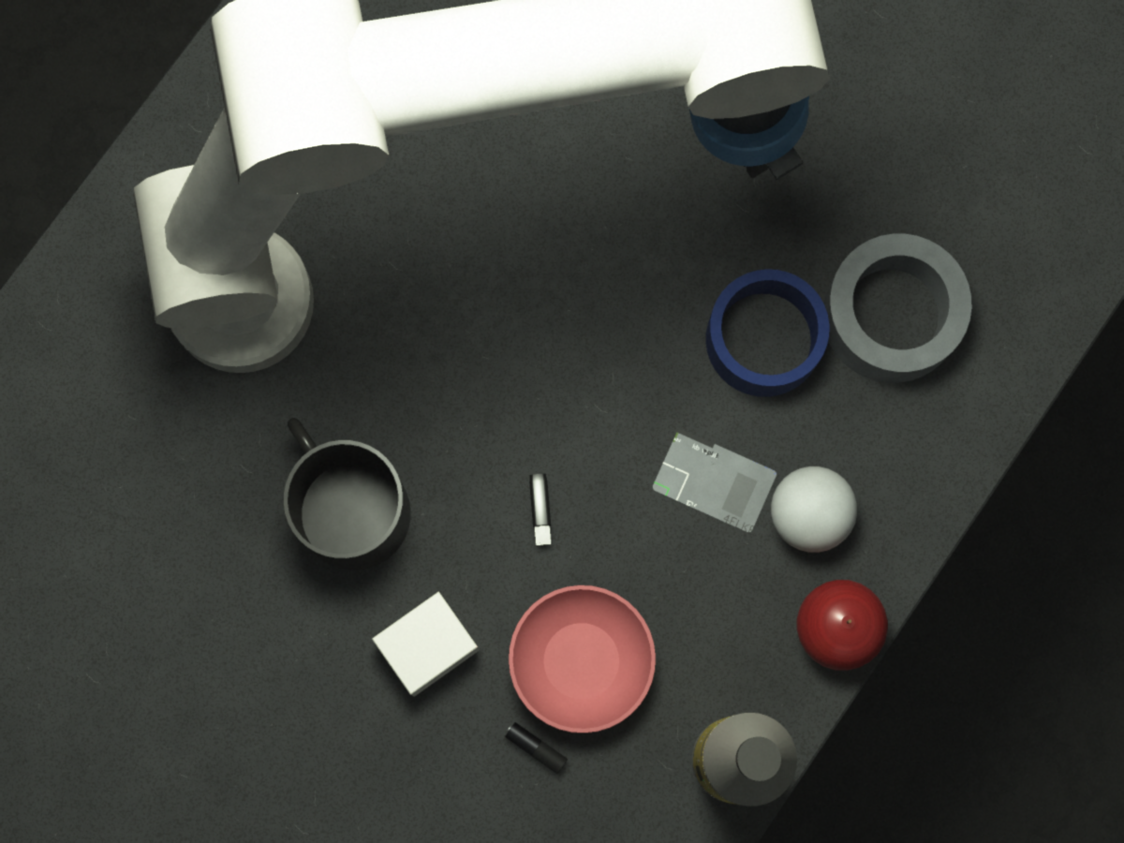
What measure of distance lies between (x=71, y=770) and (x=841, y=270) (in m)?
0.71

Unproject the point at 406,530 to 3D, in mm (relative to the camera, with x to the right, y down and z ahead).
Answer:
(-122, 86, 1631)

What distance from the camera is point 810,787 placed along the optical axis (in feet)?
7.61

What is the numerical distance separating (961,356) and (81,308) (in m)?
0.71

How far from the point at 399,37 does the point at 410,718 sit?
24.34 inches

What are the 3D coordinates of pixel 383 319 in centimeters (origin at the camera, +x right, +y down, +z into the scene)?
(-14.4, -8.2, 167.5)

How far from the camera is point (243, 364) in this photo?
5.366 feet

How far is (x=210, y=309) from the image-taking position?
148.2cm

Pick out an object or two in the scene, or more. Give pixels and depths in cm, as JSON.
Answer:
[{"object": "box", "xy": [425, 644], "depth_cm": 158.7}, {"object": "card", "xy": [714, 480], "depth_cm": 165.4}]

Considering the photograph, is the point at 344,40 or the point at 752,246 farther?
the point at 752,246

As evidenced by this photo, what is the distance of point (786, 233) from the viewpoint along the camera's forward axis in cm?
168.8

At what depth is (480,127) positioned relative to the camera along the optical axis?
170.2 centimetres

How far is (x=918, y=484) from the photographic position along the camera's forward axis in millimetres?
1655

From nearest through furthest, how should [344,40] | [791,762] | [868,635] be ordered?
[344,40] < [791,762] < [868,635]

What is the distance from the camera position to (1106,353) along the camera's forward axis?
2.40 meters

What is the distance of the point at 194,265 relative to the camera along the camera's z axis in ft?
4.73

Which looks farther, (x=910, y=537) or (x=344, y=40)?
(x=910, y=537)

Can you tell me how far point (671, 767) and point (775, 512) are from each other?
0.21 meters
